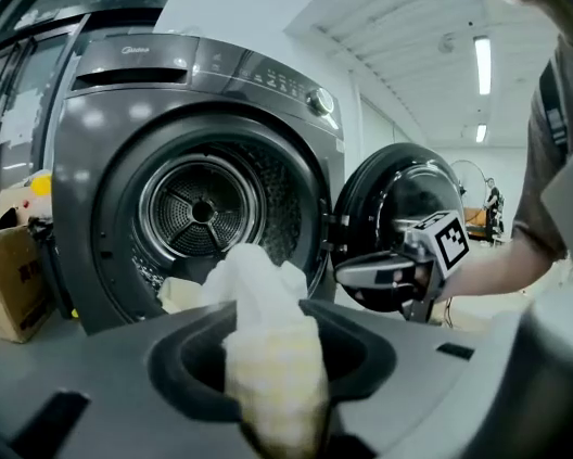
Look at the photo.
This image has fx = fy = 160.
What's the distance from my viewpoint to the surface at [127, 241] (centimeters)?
Around 18.0 centimeters
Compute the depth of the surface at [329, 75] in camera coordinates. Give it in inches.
Around 58.0 inches
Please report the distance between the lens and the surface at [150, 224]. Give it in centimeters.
Around 52.0 centimeters
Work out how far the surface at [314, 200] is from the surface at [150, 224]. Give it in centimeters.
Around 61.9 centimeters
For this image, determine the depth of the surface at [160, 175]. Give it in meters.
Around 0.509 meters
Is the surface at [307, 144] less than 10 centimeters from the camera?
No
